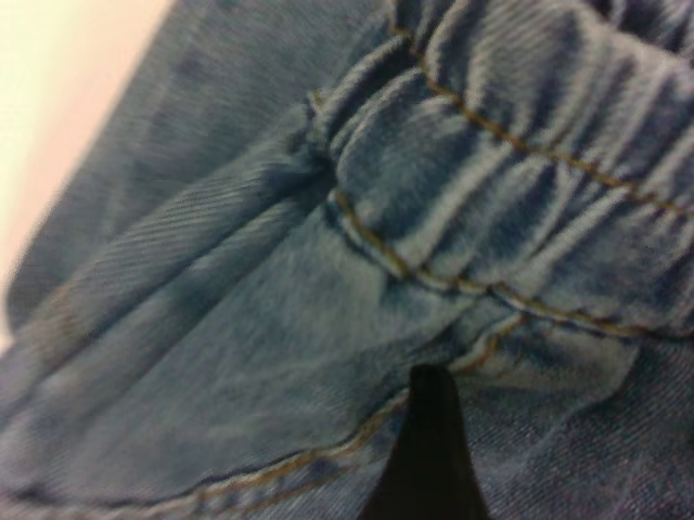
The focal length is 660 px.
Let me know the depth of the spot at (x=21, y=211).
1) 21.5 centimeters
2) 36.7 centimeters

1) 21.5 centimeters

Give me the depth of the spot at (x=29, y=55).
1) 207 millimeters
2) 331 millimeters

1) 207 millimeters

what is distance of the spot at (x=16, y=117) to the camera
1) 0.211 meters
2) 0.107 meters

1) 0.211 meters

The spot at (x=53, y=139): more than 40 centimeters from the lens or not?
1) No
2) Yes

1) No

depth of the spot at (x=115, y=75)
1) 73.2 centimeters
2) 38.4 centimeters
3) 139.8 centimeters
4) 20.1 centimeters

4) 20.1 centimeters

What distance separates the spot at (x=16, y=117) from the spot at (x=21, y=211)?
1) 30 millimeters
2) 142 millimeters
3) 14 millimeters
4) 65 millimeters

1) 30 millimeters

